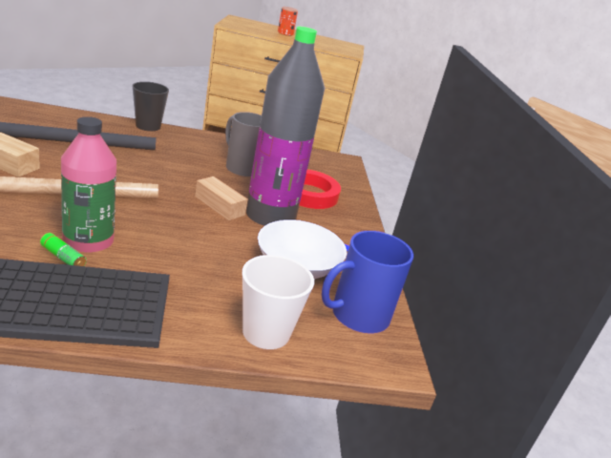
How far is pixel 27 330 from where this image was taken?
634 millimetres

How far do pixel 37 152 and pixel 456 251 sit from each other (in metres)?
0.73

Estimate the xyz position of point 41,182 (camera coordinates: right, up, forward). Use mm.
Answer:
(-404, 71, 884)

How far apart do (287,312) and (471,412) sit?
1.267ft

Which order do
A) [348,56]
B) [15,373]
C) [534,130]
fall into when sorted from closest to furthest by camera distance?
[534,130], [15,373], [348,56]

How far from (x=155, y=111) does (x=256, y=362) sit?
2.184 feet

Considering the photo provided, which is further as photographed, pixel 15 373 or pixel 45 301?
pixel 15 373

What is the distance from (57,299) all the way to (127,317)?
87 millimetres

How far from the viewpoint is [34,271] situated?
0.72 m

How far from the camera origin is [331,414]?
1711 millimetres

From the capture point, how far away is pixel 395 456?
3.830 feet

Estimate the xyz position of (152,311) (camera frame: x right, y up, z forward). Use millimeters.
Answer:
(-185, -100, 697)

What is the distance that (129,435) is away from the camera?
4.969ft

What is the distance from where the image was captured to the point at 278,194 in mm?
920

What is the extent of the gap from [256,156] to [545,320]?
483mm

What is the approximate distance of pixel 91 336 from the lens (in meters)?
0.65

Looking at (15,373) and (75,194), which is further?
(15,373)

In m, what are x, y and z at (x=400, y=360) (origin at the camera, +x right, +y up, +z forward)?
(0.121, -0.167, 0.734)

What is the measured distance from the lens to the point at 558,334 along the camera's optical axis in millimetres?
686

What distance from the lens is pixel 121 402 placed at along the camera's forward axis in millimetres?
1601

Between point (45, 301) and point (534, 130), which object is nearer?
point (45, 301)

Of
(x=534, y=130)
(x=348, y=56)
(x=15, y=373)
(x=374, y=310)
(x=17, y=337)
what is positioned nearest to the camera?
(x=17, y=337)

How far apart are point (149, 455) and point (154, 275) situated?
2.986 ft
